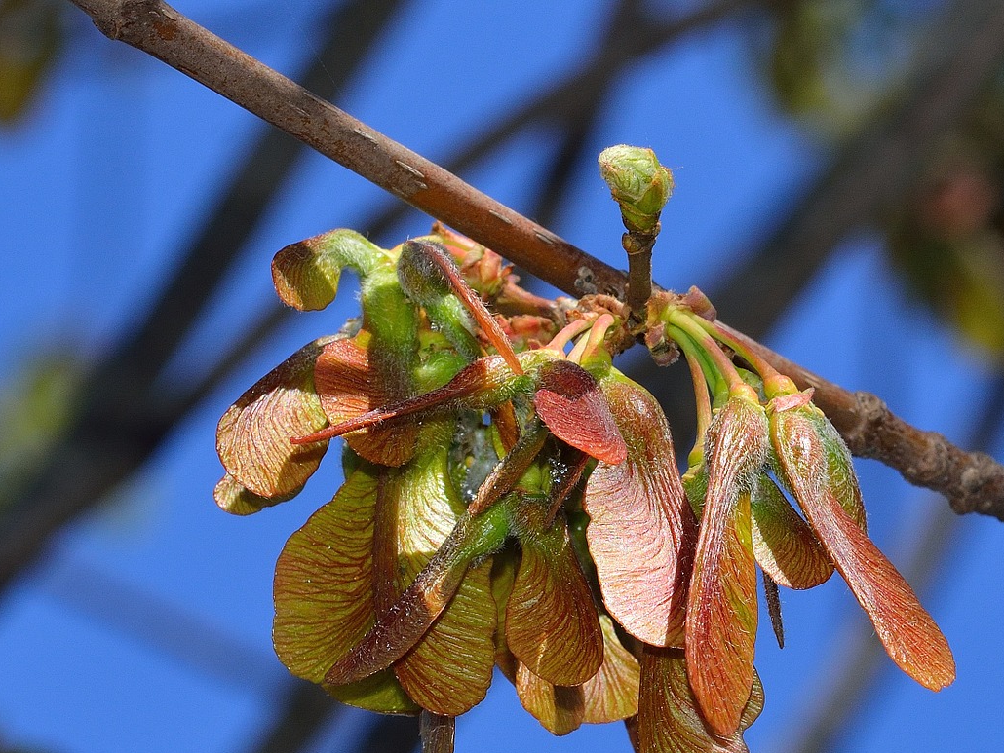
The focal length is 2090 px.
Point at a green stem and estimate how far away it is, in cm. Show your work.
Pixel: (741, 352)
Endpoints: (677, 311), (793, 392)
Span in pixels = √((793 − 677)² + (392 − 311)²) = 141 px
Real span ≈ 1.4 cm
Distance = focal length × real span / span in pixels = 2090 × 1.4 / 141 = 20.8 cm
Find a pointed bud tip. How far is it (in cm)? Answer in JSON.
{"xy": [637, 182], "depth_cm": 19.7}
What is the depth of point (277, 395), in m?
0.21
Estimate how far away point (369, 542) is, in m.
0.21
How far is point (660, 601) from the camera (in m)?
0.19
